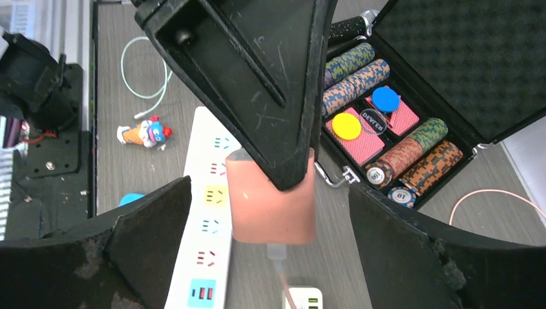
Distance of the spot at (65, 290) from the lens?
Around 6.2 centimeters.
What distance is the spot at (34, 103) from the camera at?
Somewhere near 34.1 centimeters.
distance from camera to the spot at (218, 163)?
I'd estimate 41.5 centimeters.
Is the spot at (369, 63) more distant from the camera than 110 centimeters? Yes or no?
No
